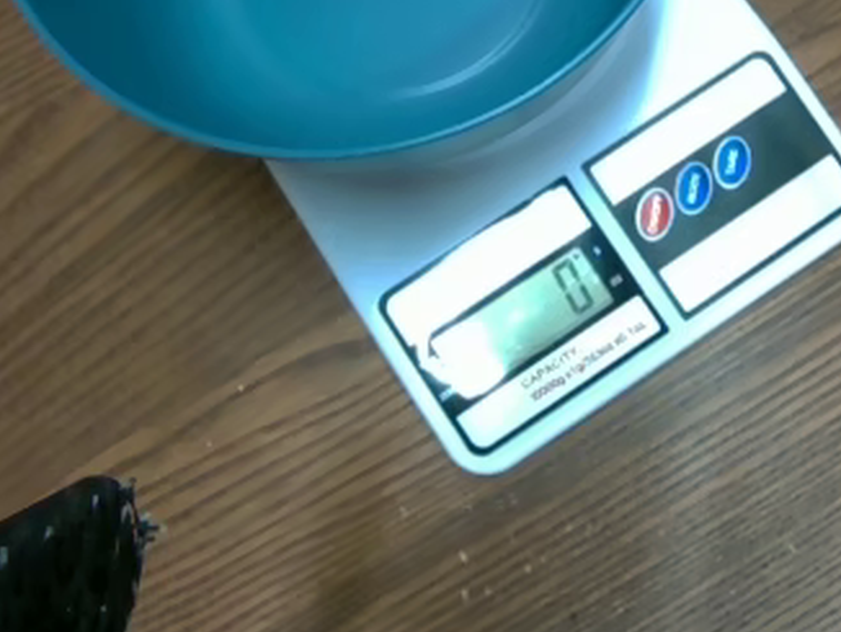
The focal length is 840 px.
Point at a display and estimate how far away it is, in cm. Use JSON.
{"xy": [558, 297], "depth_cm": 24.8}
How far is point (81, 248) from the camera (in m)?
0.276
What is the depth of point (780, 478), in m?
0.253
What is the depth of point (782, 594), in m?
0.246
